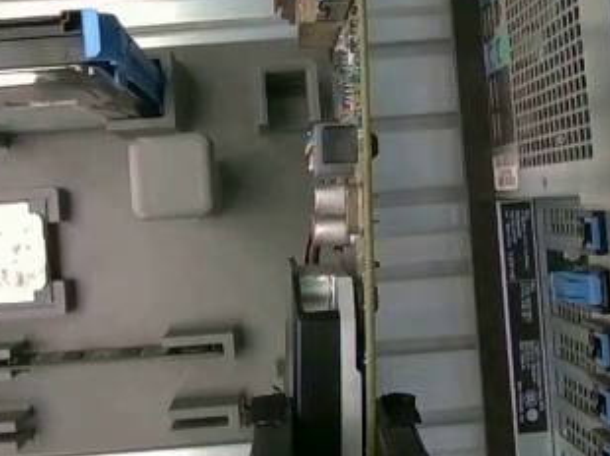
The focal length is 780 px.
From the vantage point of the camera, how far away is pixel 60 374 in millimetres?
407

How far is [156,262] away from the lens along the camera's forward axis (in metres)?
0.408

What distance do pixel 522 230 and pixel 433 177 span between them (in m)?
0.053

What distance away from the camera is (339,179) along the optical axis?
0.160 metres

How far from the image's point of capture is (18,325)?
0.404m

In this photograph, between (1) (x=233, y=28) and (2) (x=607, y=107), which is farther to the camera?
(1) (x=233, y=28)

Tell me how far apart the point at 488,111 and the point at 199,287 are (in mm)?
176

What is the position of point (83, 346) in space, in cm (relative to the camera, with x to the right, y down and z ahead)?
(-11.6, 6.2, 40.7)

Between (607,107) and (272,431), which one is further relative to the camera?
(607,107)

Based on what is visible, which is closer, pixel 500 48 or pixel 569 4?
pixel 569 4

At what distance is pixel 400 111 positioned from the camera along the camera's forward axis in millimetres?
413

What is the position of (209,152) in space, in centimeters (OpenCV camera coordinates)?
(-3.3, -2.7, 26.9)

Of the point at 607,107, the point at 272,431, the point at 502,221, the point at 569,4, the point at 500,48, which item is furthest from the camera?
the point at 502,221

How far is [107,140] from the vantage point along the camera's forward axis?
404 mm

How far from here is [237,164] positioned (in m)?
0.409

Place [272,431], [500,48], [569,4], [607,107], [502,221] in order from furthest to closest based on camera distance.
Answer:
[502,221], [500,48], [569,4], [607,107], [272,431]

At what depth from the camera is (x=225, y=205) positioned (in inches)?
16.11

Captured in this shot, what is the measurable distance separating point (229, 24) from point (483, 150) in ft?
0.491

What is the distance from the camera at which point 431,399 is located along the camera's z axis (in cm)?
41.9

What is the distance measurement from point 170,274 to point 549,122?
20.6cm

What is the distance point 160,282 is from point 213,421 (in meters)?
0.076

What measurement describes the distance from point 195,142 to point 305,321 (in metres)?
0.135

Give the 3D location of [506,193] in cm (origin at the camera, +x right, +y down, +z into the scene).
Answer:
(9.9, -1.7, 38.0)
